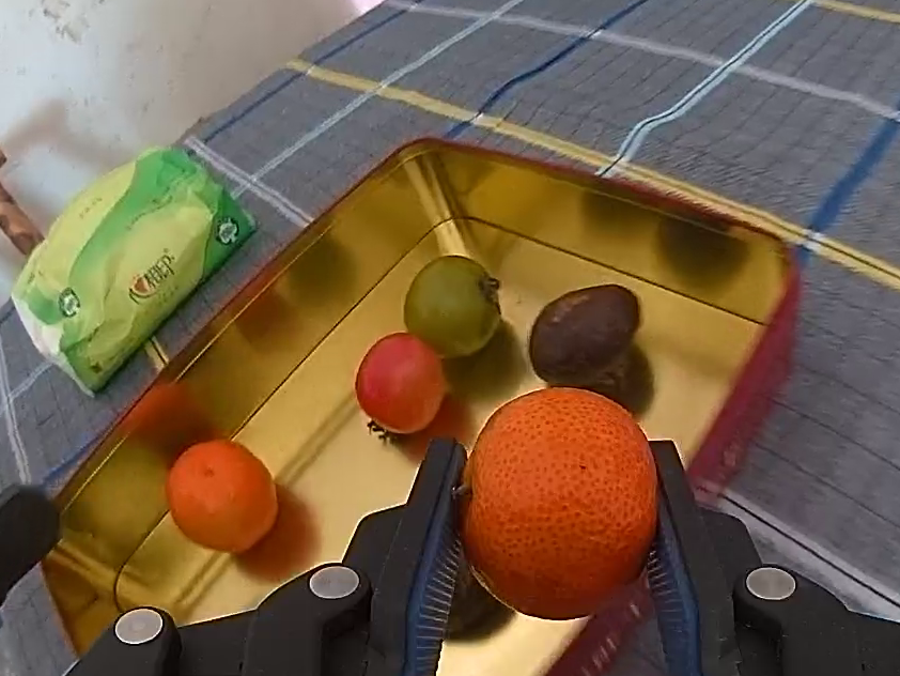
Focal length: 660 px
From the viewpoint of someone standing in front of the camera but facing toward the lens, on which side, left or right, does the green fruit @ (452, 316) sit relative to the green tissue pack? left
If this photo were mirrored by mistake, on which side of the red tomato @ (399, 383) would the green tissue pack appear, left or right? right
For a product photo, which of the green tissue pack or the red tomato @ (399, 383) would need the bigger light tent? the green tissue pack
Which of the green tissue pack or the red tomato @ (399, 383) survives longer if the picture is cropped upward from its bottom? the green tissue pack
